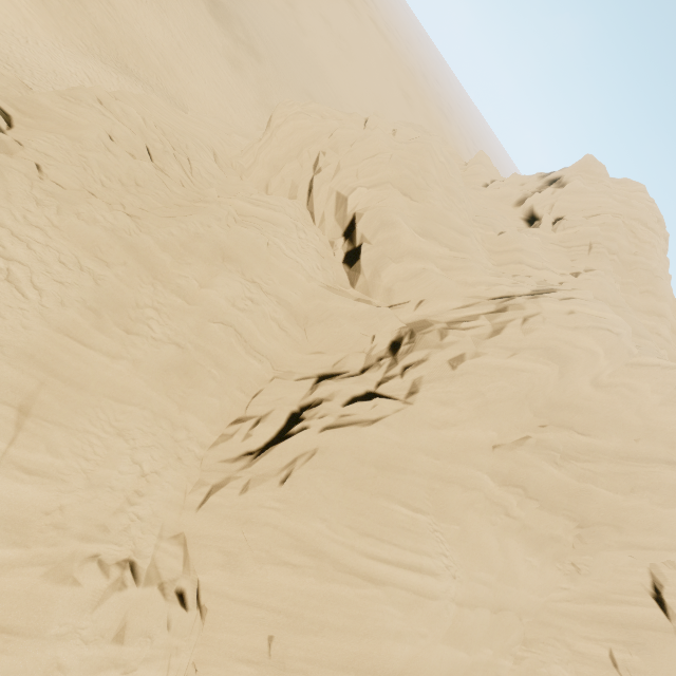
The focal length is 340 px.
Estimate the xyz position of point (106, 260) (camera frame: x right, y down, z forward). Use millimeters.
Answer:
(-7786, -2607, 11352)

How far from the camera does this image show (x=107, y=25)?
30203 millimetres

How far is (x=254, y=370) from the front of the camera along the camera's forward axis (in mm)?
14203

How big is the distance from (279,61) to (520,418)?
69.0m

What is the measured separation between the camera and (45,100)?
43.5 feet

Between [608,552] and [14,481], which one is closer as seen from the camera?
[14,481]

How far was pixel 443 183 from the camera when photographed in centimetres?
1753

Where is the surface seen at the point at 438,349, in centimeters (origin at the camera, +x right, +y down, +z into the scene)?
(375, 41, 1257)

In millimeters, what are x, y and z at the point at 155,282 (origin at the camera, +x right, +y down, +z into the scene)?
(-6679, -2033, 12391)

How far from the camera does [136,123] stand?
51.4ft

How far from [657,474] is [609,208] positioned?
1542 centimetres

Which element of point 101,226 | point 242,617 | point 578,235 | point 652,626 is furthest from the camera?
point 578,235

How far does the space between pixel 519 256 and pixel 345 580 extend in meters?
16.3

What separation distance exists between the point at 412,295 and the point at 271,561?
11505mm

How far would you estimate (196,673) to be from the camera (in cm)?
1065

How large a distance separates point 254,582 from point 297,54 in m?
87.7

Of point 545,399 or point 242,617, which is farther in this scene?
point 545,399

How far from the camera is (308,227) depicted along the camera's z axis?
59.2ft

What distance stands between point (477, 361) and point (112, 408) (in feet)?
39.7

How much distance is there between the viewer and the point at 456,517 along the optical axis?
1173 centimetres

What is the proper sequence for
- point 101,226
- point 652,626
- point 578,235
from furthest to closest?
1. point 578,235
2. point 652,626
3. point 101,226

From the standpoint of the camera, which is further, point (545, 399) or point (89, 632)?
point (545, 399)

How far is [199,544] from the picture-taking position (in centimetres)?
1087
